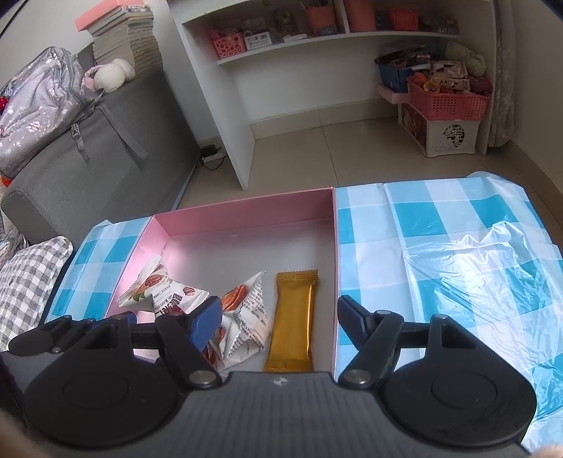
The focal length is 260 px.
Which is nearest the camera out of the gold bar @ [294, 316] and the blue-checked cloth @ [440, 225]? Comparing the gold bar @ [294, 316] with the blue-checked cloth @ [440, 225], the nearer to the camera is the gold bar.
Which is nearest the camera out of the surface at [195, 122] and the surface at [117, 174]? Comparing the surface at [195, 122] with the surface at [117, 174], the nearer to the camera is the surface at [117, 174].
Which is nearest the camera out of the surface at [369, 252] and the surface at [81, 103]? Comparing the surface at [369, 252] with the surface at [81, 103], the nearer to the camera is the surface at [369, 252].
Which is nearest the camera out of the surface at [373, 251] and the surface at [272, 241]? Comparing the surface at [373, 251] with the surface at [272, 241], the nearer to the camera is the surface at [373, 251].
